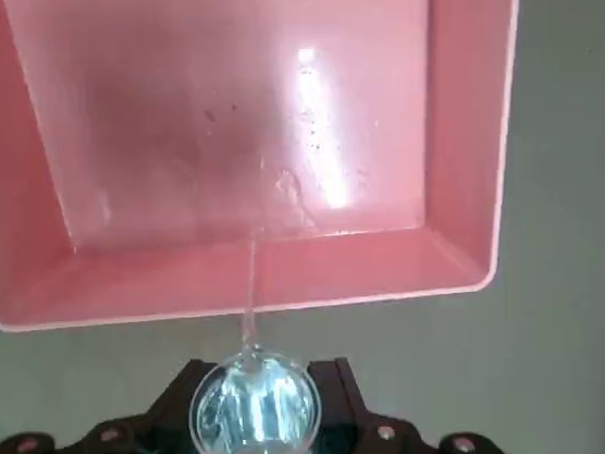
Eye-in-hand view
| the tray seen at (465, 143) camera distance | 28.3 cm |
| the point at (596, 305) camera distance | 40.1 cm |
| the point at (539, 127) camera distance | 34.5 cm |
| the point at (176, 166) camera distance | 33.2 cm |
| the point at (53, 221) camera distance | 32.5 cm |
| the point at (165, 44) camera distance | 30.5 cm |
